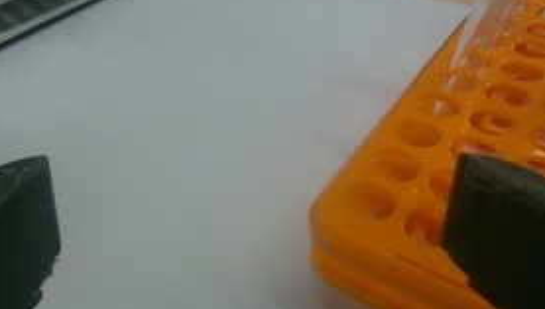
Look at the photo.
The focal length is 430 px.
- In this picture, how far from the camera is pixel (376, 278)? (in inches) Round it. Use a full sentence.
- Looking through the camera, pixel (376, 278) is about 6 inches away.
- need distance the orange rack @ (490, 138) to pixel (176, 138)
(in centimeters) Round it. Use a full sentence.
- The actual distance between the orange rack @ (490, 138) and pixel (176, 138) is close to 17 centimeters.
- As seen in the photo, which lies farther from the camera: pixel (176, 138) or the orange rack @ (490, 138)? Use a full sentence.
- Of pixel (176, 138) and the orange rack @ (490, 138), the one with the larger depth is pixel (176, 138).
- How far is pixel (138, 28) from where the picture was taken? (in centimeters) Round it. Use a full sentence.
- Pixel (138, 28) is at a depth of 38 centimeters.
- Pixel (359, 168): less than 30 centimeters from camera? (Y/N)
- Y
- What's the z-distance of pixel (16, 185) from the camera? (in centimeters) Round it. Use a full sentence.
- Along the camera's viewing axis, pixel (16, 185) is 7 centimeters out.
